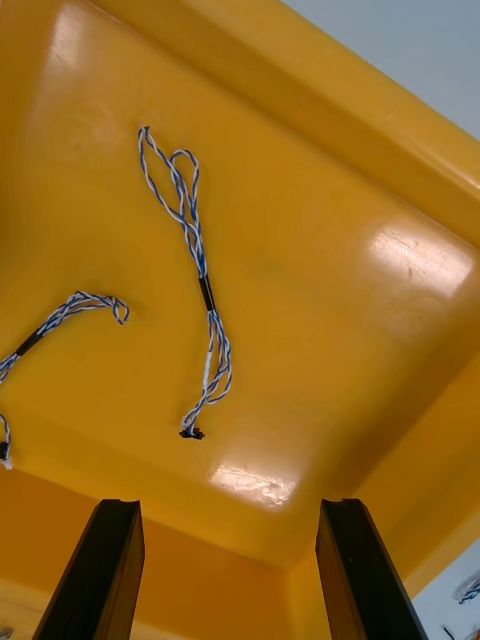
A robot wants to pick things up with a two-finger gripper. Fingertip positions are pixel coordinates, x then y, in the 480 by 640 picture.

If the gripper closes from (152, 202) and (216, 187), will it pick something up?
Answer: No

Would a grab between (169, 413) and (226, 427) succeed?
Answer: No

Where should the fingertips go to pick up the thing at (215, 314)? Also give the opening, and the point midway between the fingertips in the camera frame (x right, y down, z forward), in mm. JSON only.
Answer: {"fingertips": [[184, 344], [249, 334]], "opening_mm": 38, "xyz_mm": [-8, 11, 227]}

